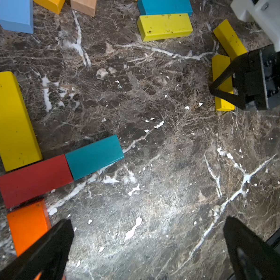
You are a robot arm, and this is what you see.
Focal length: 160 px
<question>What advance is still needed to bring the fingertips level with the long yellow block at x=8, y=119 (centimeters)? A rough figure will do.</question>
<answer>8</answer>
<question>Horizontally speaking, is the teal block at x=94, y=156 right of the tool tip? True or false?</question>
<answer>false</answer>
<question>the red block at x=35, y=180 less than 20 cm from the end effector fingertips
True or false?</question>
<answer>true</answer>
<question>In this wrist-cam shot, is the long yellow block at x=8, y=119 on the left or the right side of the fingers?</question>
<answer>left</answer>
